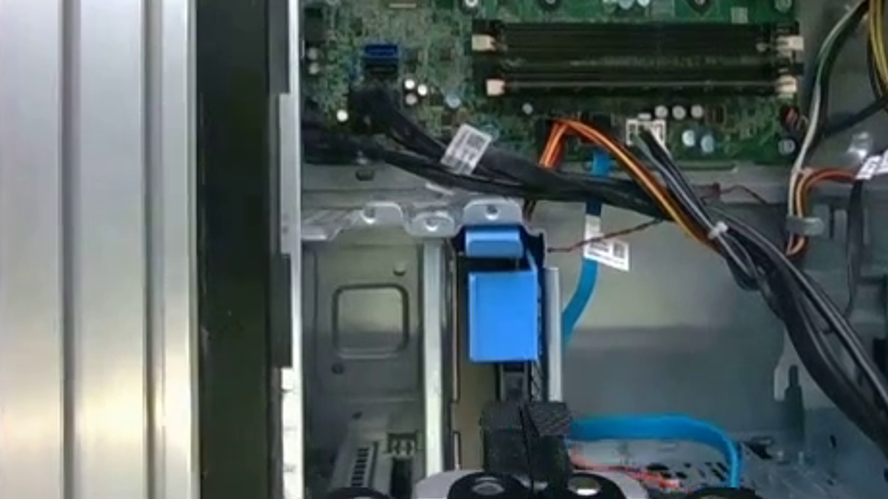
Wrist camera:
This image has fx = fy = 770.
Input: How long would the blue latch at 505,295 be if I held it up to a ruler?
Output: In real life, the blue latch at 505,295 is about 40 mm long.
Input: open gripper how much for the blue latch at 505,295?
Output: The width across the blue latch at 505,295 works out to 21 mm.
